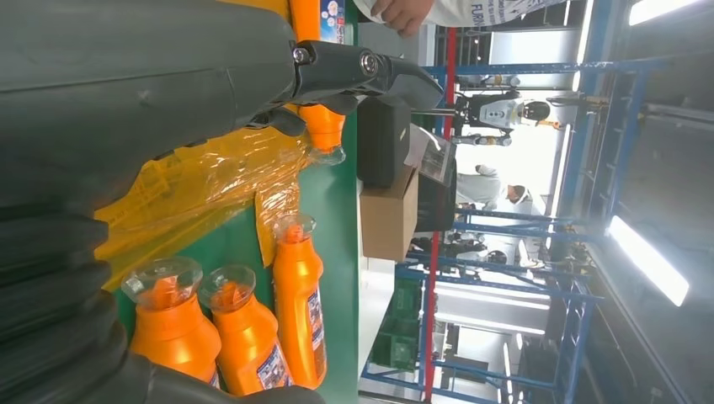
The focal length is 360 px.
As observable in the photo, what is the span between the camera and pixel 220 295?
1.275 ft

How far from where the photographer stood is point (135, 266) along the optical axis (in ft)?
1.06
